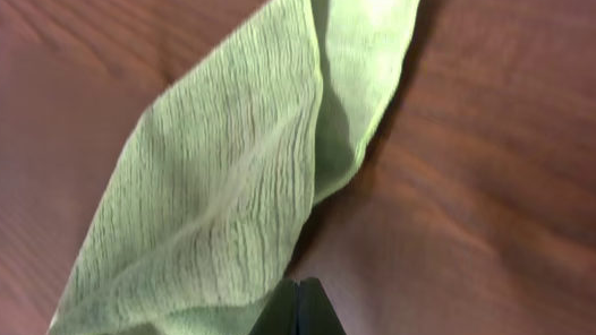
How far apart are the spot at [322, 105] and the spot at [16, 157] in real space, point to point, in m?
Somewhere around 0.257 metres.

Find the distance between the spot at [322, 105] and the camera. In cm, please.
Its depth is about 20.9 centimetres.

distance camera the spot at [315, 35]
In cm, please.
Depth: 21.7 centimetres.

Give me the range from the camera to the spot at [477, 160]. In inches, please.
Its depth is about 7.2 inches.

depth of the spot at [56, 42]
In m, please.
Around 0.306 metres.

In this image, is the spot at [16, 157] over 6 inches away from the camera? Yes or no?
Yes.

